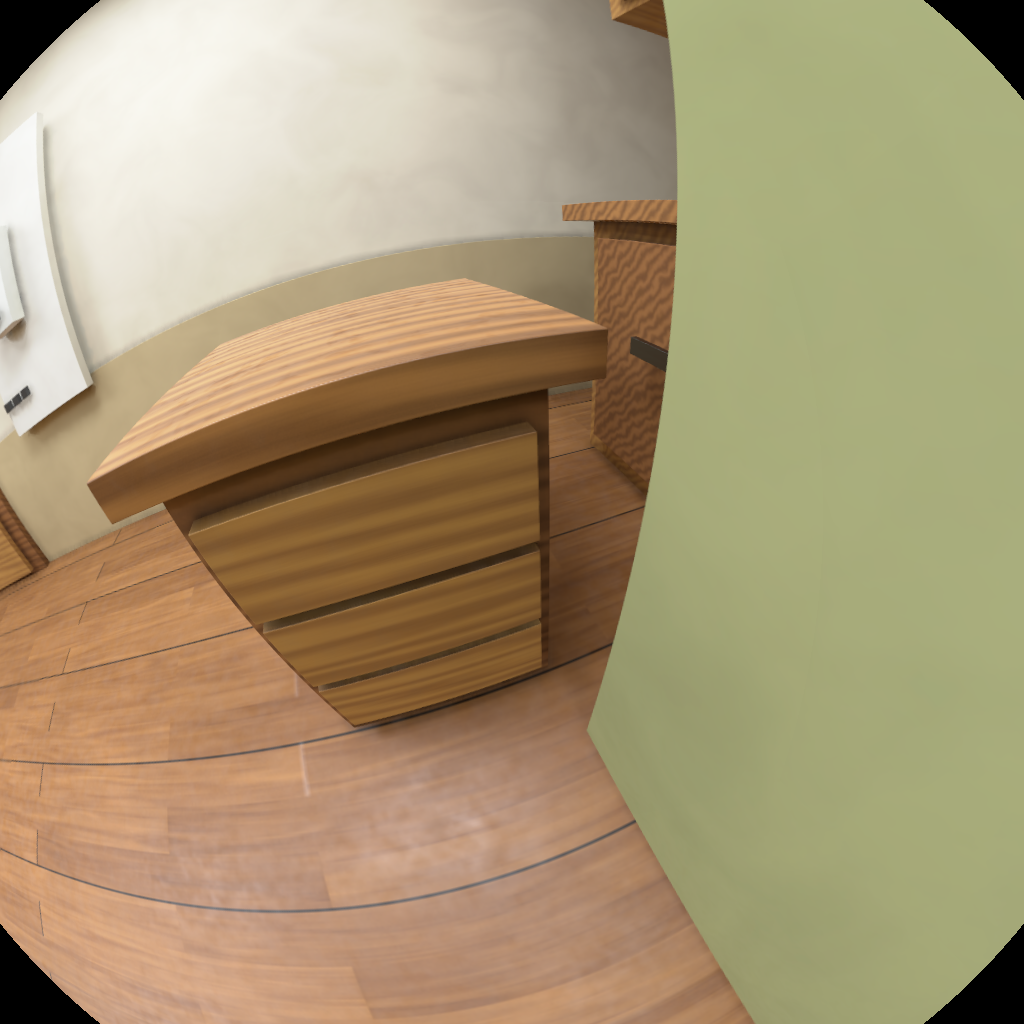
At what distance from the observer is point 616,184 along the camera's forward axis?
4.833 ft

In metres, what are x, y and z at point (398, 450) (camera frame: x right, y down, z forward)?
(-0.131, -0.071, 0.440)

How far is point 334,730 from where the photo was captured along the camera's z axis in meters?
0.791

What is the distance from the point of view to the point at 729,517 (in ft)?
0.782

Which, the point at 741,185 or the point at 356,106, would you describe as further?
the point at 356,106

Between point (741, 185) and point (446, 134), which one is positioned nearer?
point (741, 185)

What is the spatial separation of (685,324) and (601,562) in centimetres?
99.3

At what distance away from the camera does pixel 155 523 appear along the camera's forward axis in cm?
147.7

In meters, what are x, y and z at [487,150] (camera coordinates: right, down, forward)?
(-0.107, -1.582, 1.221)

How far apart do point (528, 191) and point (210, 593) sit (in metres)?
2.137

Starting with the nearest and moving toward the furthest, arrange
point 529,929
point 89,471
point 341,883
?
point 529,929 < point 341,883 < point 89,471

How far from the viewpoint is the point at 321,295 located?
1.360 metres

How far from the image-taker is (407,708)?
2.466 feet

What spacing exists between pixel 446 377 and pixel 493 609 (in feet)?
1.314

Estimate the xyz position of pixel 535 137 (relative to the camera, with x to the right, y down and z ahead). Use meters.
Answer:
(0.107, -1.703, 1.227)

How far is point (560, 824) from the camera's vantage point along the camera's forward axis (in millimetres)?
621

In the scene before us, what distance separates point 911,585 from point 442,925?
2.923 feet

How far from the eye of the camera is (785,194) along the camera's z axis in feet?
0.370

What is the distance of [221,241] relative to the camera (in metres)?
1.054

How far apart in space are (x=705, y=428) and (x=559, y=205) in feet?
6.171

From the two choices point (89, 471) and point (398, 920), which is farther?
point (89, 471)

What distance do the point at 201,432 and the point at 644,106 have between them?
95.36 inches

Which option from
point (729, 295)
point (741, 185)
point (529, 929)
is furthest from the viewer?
point (529, 929)
